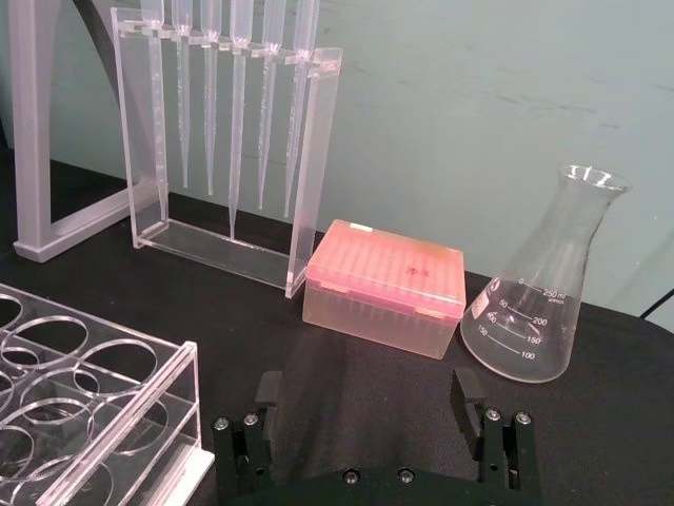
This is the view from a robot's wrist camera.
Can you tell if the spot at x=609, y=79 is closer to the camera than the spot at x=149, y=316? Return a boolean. false
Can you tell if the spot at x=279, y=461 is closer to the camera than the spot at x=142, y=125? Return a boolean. true
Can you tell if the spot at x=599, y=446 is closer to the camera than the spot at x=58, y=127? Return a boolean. true
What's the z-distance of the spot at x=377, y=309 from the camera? 0.303m
